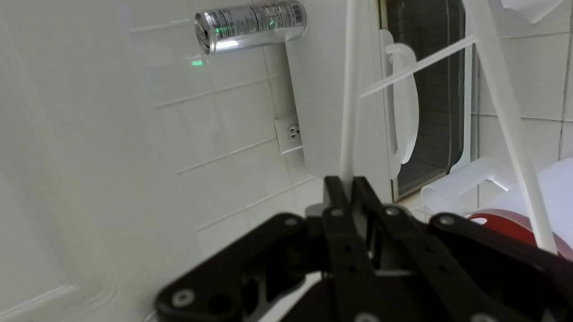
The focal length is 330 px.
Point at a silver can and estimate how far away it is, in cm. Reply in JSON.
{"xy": [239, 27], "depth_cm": 44.6}
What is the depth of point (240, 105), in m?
0.591
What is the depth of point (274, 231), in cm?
11.3
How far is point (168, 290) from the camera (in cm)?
8.7
